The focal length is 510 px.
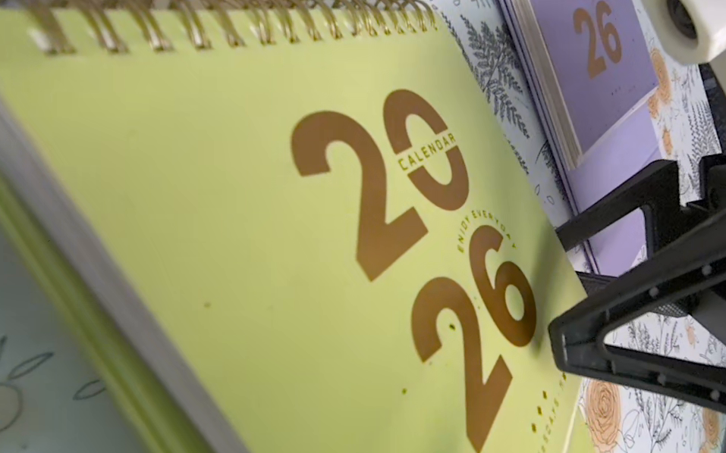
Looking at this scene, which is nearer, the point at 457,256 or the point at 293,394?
the point at 293,394

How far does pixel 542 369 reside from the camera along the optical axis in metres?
0.168

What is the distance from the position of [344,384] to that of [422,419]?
0.024m

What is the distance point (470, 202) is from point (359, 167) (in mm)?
52

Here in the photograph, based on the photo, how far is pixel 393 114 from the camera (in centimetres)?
15.7

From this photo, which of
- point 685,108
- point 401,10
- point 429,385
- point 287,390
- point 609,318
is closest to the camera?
point 287,390

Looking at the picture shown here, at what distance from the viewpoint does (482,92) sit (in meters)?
0.205

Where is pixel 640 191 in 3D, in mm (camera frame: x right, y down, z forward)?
(118, -14, 196)

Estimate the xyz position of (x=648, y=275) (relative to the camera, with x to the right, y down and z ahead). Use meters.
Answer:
(0.086, 0.014, 0.140)

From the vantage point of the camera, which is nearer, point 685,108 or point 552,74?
point 552,74

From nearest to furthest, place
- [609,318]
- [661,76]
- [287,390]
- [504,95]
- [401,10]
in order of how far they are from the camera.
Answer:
[287,390] → [609,318] → [401,10] → [504,95] → [661,76]

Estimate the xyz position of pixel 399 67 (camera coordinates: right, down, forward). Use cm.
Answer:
(1.3, -4.8, 16.9)

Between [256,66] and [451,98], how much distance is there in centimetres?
8.6

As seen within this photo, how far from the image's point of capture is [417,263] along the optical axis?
139 mm

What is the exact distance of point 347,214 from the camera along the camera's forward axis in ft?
0.413

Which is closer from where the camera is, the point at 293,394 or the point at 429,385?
the point at 293,394

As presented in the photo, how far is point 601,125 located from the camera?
26.8 cm

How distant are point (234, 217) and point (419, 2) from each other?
12.0cm

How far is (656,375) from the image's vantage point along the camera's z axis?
13.7 cm

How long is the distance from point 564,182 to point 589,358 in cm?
12.6

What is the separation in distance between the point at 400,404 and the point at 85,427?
6.2 cm

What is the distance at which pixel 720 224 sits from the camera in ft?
0.429

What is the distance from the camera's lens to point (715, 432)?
0.350 meters
